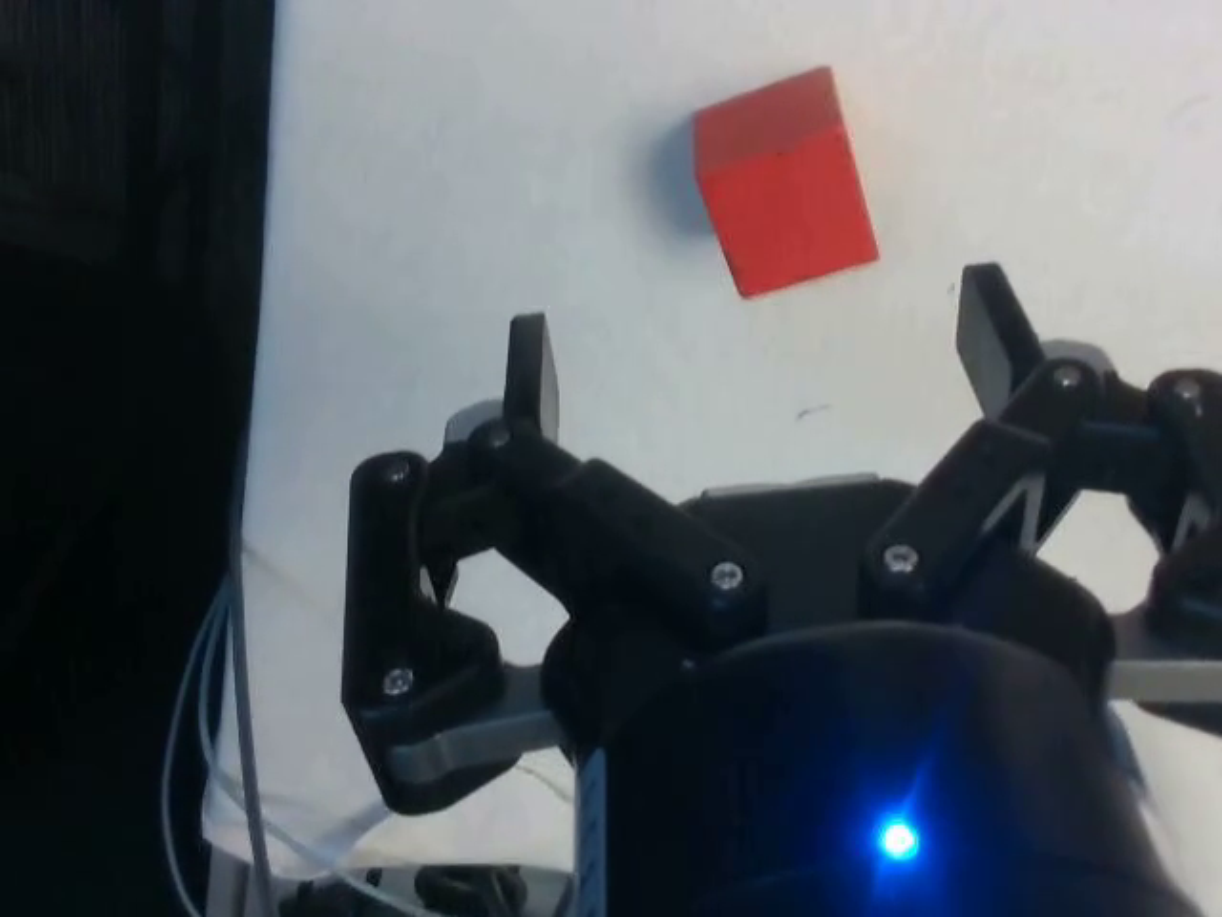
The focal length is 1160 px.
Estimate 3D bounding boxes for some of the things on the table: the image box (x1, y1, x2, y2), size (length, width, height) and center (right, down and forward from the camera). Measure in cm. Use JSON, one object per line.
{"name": "red cube", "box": [695, 67, 878, 296], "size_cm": [5.1, 4.7, 5.3], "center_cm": [5.8, -9.5, 39.5]}

